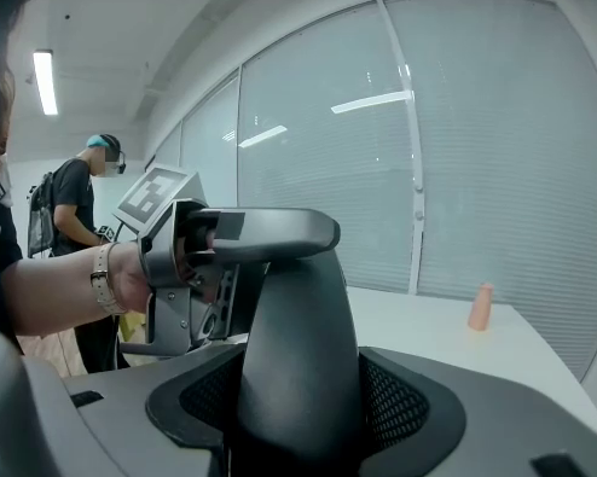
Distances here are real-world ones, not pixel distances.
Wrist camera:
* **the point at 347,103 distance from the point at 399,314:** 923 millimetres
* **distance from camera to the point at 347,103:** 749 millimetres
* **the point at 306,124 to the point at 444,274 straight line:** 947 millimetres
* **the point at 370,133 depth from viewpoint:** 711 millimetres
